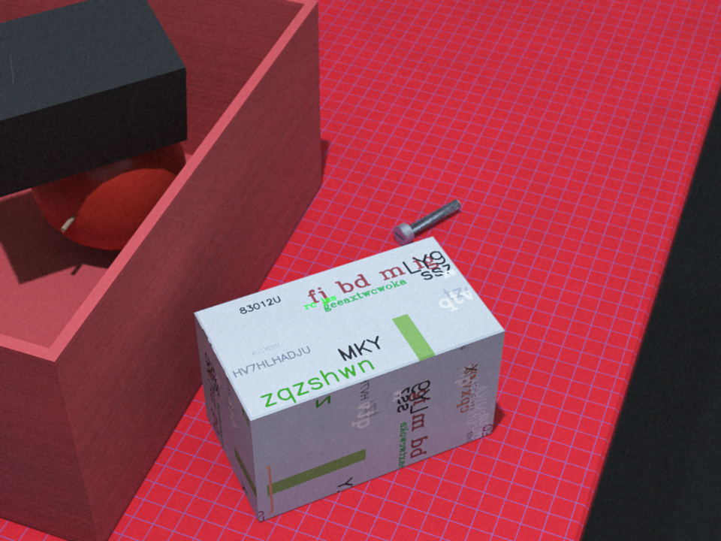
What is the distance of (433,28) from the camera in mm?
823

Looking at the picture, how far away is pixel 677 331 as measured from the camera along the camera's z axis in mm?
1820

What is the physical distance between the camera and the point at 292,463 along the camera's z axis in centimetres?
52.0

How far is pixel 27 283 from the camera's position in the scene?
63.8 centimetres

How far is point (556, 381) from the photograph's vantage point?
1.964ft

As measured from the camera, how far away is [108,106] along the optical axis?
1.838 ft

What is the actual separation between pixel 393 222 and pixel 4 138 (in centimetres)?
22.5

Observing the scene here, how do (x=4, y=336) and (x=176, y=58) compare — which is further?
(x=176, y=58)

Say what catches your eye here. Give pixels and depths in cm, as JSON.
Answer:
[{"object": "box", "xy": [348, 374], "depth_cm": 50.6}]

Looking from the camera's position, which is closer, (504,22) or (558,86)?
(558,86)

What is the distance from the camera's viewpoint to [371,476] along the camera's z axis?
0.553m

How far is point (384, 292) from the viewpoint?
541mm

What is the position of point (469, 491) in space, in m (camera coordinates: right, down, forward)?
(0.049, 0.099, 0.551)

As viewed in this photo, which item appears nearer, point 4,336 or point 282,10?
point 4,336

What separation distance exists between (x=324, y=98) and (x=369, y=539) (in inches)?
12.76

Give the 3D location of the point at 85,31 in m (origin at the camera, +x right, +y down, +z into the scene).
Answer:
(-0.128, -0.111, 0.572)

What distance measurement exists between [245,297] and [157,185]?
0.106 meters

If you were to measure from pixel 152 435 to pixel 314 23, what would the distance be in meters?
0.223
